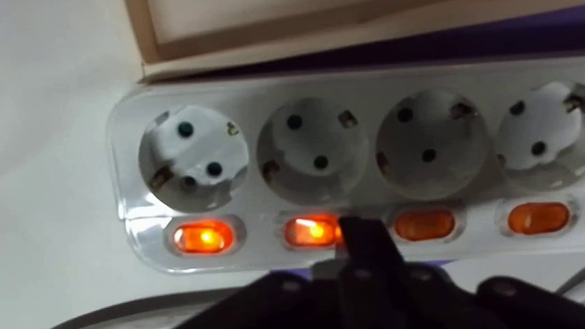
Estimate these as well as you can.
Q: At which pixel can you see any end switch, and how far away, in m?
A: (203, 237), 0.191 m
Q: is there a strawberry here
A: No.
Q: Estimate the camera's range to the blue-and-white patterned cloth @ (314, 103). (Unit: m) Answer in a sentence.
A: I can't answer that: there isn't a blue-and-white patterned cloth in the photo.
Q: Need depth of point (106, 242) from the camera. (Unit: m) Answer in a sentence.
A: From where the picture was taken, point (106, 242) is about 0.232 m away.
Q: Checking: how far is point (497, 299) from my camera right now? (Unit: m) Tell me briefly.
A: Point (497, 299) sits 0.119 m from the camera.
